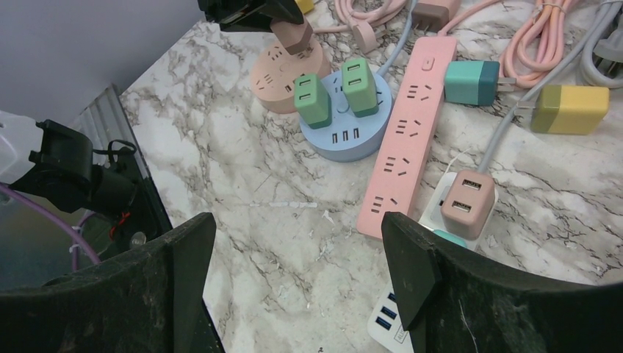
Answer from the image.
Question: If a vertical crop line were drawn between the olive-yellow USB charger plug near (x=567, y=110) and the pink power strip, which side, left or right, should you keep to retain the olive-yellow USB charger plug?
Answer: Right.

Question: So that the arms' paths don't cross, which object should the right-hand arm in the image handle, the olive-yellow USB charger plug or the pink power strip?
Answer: The olive-yellow USB charger plug.

